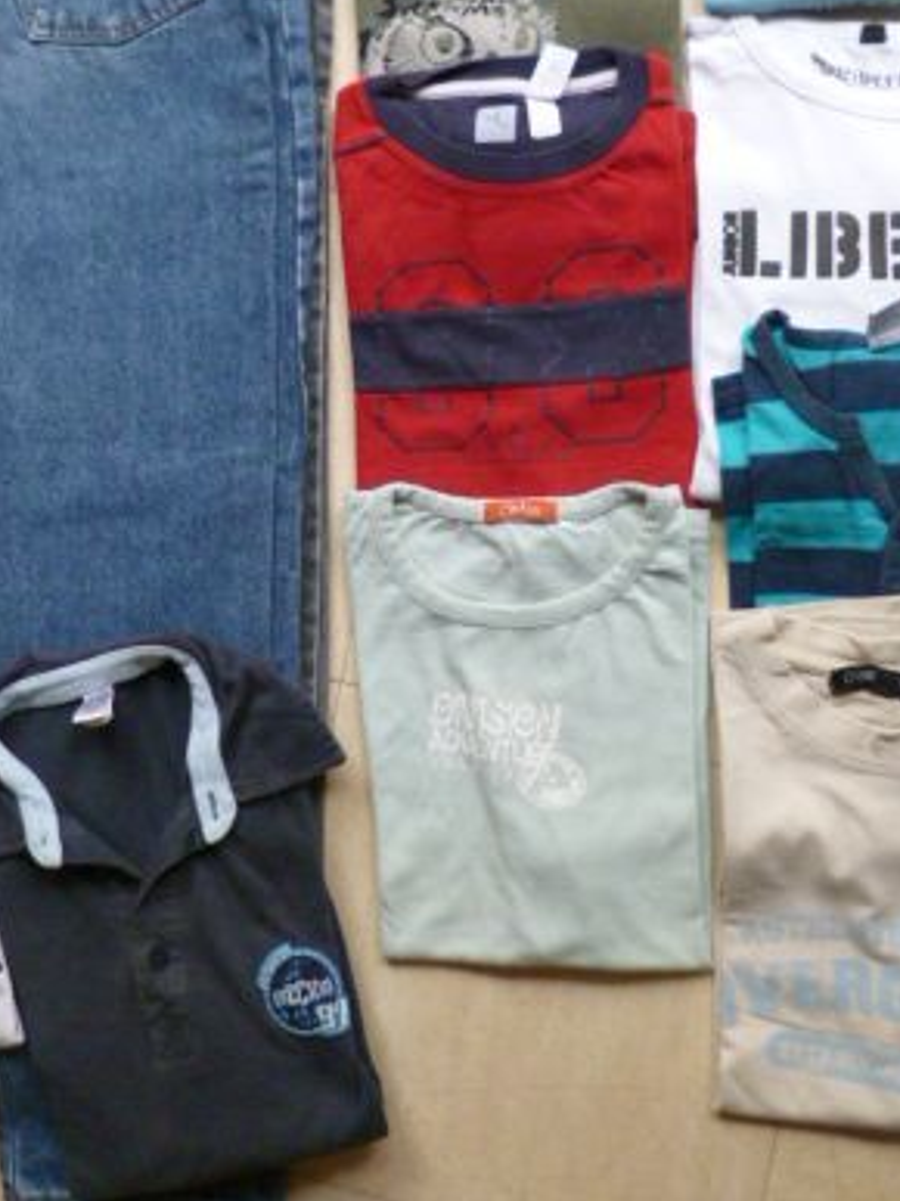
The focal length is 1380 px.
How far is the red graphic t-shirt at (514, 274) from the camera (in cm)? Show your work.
Endpoints: (514, 60), (514, 501)
Actual span ~ 27.3 cm
Span in pixels = 501 - 60 = 441 px
Depth = focal length * actual span / span in pixels = 1380 * 27.3 / 441 = 85.4 cm
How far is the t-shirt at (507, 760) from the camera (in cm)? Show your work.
Endpoints: (529, 504), (529, 970)
Actual span ~ 28.2 cm
Span in pixels = 970 - 504 = 466 px
Depth = focal length * actual span / span in pixels = 1380 * 28.2 / 466 = 83.5 cm
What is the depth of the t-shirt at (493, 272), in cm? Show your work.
Endpoints: (516, 60), (516, 501)
Actual span ~ 27.3 cm
Span in pixels = 501 - 60 = 441 px
Depth = focal length * actual span / span in pixels = 1380 * 27.3 / 441 = 85.4 cm
